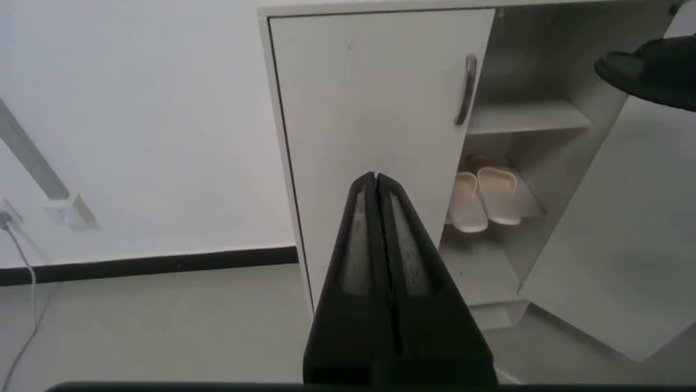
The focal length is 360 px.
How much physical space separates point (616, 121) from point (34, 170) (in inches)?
45.43

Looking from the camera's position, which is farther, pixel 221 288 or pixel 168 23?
pixel 221 288

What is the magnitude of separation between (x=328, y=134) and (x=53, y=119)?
658 millimetres

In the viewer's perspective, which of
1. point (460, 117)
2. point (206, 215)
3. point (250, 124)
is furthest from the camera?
point (206, 215)

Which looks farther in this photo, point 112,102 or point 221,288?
point 221,288

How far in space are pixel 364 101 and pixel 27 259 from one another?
1.139m

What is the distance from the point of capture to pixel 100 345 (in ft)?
3.150

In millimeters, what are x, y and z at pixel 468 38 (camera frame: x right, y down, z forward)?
(143, -190, 422)

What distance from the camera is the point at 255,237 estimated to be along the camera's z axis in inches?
41.09

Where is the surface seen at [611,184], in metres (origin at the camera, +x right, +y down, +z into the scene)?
(0.446, -0.025, 0.600)

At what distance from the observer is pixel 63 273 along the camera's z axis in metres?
1.071

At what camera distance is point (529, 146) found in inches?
32.24

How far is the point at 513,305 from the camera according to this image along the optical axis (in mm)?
932

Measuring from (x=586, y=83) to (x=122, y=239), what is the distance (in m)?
1.157

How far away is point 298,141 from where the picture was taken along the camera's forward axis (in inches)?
18.96

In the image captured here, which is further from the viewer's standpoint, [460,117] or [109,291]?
[109,291]

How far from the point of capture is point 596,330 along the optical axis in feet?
2.562

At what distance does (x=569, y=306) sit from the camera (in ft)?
2.602

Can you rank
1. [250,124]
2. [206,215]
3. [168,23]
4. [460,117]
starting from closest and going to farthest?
[460,117], [168,23], [250,124], [206,215]

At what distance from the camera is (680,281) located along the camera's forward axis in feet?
2.025

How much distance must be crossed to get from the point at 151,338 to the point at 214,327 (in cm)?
16.9

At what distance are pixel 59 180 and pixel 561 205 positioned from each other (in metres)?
1.123

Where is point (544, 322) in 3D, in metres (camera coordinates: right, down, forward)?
(0.550, 0.344, 0.994)
